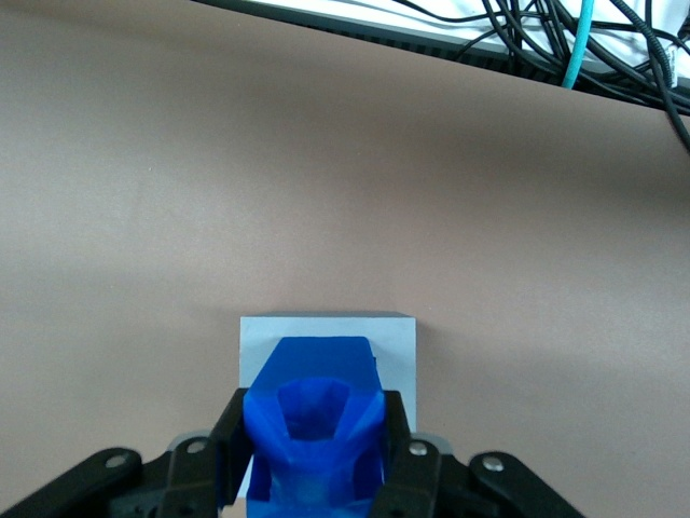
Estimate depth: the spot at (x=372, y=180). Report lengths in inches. 11.8 inches.
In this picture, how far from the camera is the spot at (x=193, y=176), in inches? 11.8 inches.
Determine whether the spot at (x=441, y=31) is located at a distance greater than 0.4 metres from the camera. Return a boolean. False
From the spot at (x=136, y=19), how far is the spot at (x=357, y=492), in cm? 35.0 centimetres.
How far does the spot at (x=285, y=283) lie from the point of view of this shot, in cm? 29.3 centimetres.
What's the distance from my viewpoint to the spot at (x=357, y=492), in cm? 13.4 centimetres.
